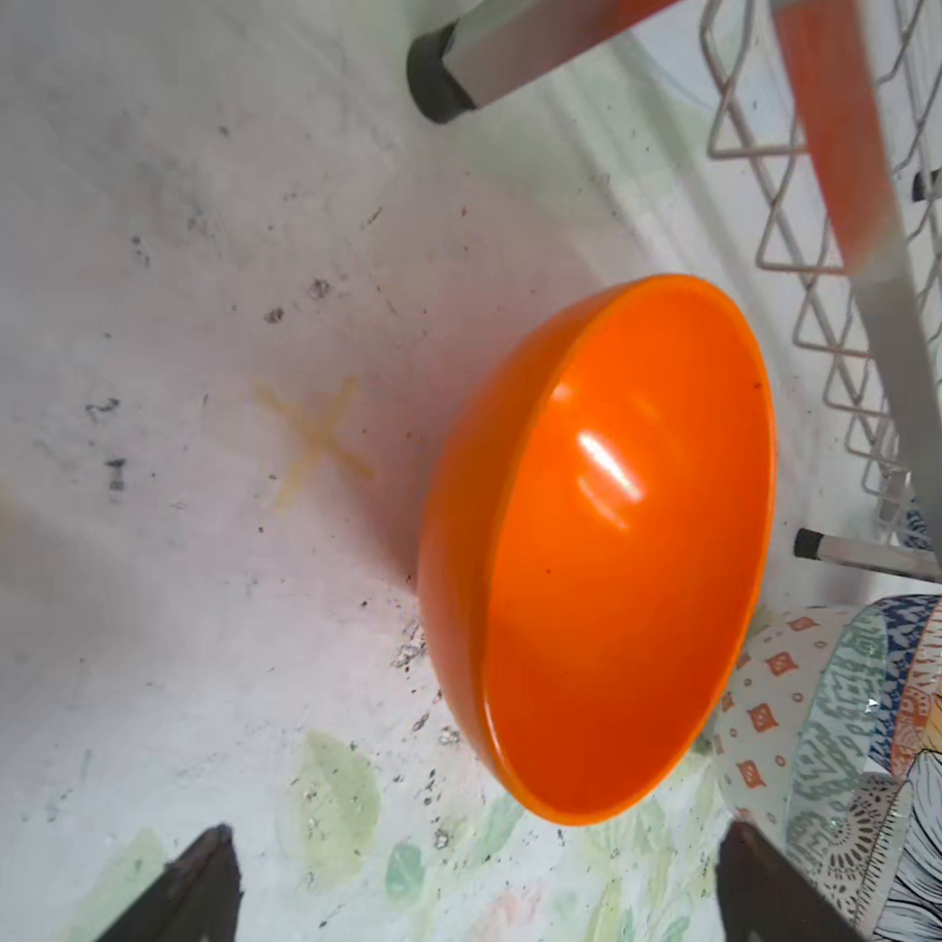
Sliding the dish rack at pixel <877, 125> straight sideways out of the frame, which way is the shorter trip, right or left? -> Right.
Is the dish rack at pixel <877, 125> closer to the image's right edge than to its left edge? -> Yes.
